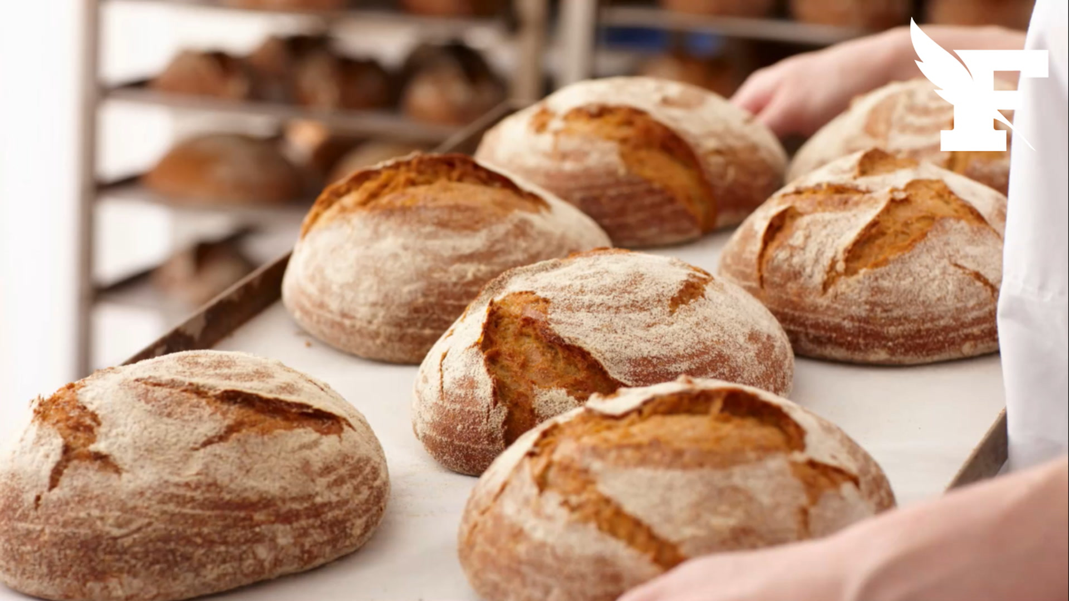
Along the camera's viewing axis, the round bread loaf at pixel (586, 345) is 47 inches out.
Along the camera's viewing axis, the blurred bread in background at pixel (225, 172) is 99 inches out.
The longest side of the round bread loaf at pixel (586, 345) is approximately 9 inches.
